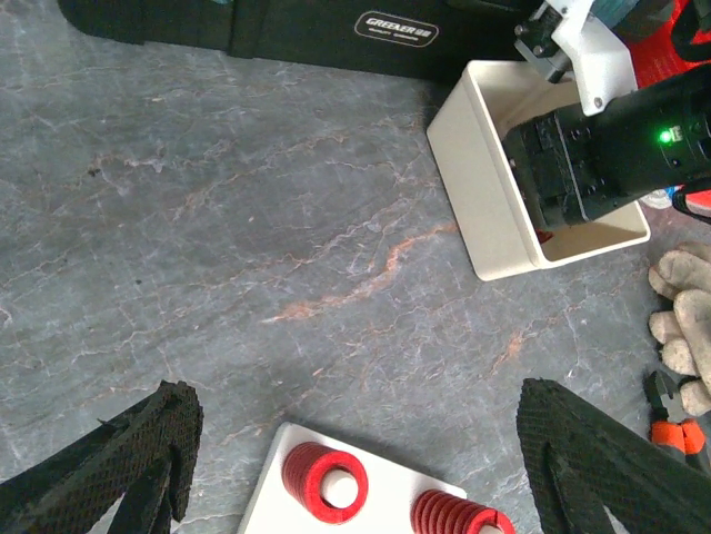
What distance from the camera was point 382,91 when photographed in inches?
13.82

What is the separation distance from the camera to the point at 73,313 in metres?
0.23

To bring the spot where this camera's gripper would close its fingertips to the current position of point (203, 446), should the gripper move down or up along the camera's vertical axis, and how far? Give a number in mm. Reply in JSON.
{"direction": "down", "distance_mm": 61}

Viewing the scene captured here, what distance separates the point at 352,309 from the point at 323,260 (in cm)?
3.8

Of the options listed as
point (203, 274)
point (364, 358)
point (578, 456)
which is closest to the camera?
point (578, 456)

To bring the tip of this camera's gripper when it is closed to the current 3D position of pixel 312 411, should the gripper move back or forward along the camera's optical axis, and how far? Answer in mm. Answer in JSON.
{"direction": "forward", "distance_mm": 165}

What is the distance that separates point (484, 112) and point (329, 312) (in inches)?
6.47

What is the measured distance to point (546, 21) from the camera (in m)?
0.25

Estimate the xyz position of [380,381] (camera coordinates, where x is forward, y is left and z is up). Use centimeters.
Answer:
(28.1, -1.2, -7.1)

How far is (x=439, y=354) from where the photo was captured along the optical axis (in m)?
0.30

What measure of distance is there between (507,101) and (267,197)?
202 millimetres

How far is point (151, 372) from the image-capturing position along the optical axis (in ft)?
0.77

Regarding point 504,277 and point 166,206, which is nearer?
point 166,206

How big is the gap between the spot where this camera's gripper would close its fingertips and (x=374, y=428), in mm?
187

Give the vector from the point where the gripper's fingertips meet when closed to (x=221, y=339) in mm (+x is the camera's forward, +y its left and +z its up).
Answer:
(158, 83, -6)

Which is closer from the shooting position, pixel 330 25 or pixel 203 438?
pixel 203 438

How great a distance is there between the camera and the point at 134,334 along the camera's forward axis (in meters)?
0.24

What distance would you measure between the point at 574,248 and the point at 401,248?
12.5 cm

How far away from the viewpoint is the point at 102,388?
0.737 ft

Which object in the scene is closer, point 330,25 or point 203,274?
point 203,274

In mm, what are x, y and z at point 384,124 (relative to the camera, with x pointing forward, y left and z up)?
(343, -18, 117)

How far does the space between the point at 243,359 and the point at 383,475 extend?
4.16 inches

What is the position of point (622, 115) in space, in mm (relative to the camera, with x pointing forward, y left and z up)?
(234, -142, 85)

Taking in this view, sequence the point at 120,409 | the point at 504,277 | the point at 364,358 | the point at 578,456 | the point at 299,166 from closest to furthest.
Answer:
the point at 578,456 < the point at 120,409 < the point at 364,358 < the point at 299,166 < the point at 504,277

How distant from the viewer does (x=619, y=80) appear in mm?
250

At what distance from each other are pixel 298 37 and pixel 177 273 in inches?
6.94

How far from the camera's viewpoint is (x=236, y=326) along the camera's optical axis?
0.848 ft
